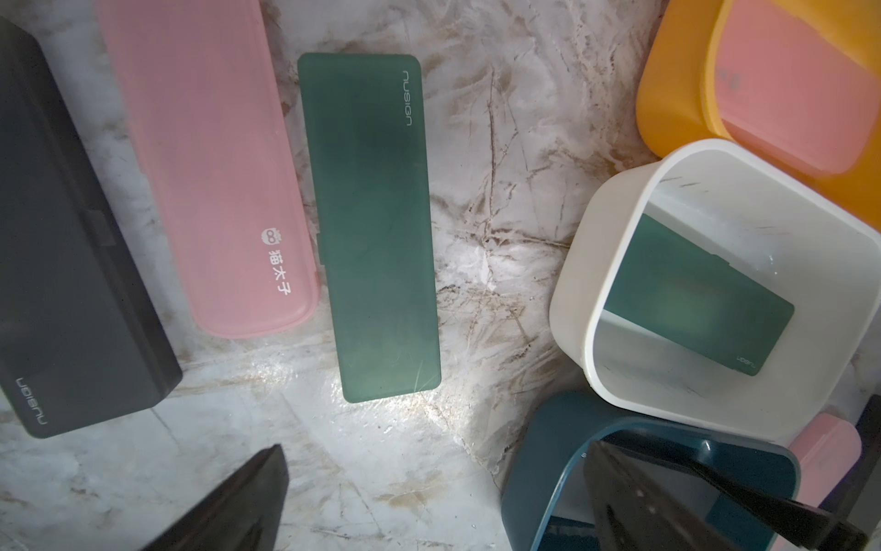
Is the claim 'the pink case @ (210, 166) is not on the left side of the photo' correct?
Answer:
no
If the photo were mistakenly rotated 180 degrees and then flipped top-to-bottom, which side of centre would the pink case @ (210, 166) be on, right or left?
Answer:
right
